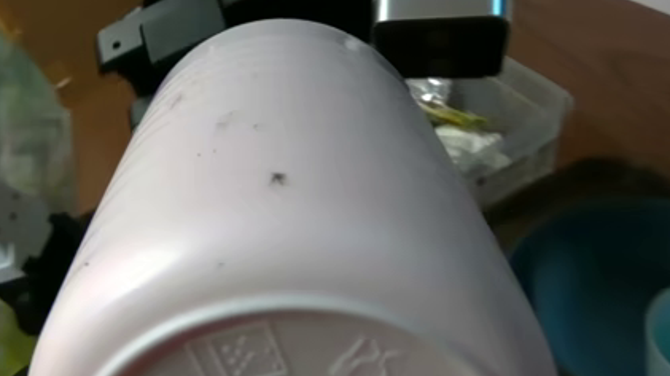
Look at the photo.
Tell me how far the end effector's fingertips are from the big round blue plate @ (627,247). 43.9 centimeters.
